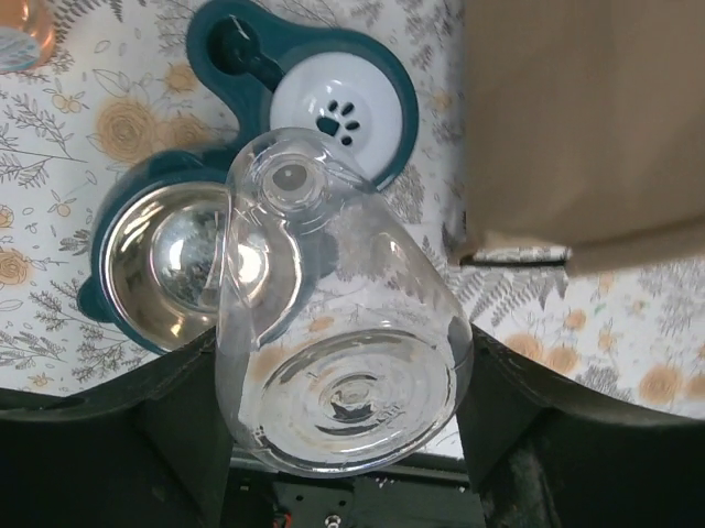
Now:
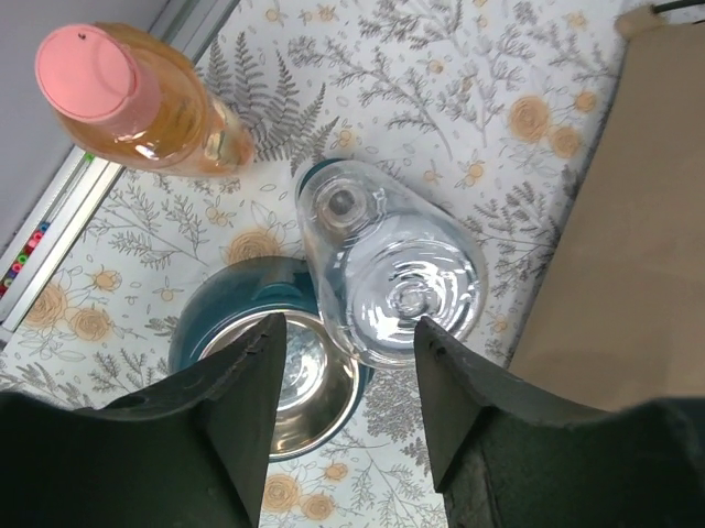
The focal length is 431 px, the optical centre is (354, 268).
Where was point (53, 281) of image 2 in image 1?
out of view
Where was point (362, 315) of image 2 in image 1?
moved
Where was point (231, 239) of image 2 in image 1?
[94, 122]
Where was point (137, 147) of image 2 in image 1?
out of view
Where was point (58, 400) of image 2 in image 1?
[23, 352]
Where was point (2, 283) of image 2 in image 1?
out of view
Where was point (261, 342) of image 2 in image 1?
on the gripper
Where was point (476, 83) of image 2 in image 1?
out of view
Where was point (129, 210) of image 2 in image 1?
out of view
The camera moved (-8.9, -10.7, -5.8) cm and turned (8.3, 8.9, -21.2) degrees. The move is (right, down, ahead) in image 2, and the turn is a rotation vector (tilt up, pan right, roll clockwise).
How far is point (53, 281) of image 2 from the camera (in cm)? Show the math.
Same point in image 1: out of view, so can't triangulate
Estimated depth ≈ 33.5 cm
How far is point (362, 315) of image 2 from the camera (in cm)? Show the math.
Same point in image 1: it moved, so can't triangulate
Estimated depth ≈ 20.9 cm
